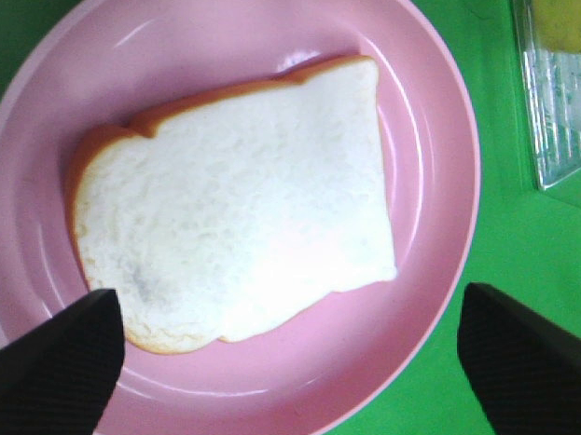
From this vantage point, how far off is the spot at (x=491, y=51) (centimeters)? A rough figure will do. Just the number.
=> 25
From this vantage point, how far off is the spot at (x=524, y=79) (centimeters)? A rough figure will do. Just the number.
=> 26
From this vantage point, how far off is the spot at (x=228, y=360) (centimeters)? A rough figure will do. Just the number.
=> 22
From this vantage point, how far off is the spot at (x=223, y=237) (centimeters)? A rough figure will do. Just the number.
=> 18
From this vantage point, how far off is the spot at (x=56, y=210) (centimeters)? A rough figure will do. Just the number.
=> 17
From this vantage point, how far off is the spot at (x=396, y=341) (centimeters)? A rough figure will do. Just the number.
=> 24
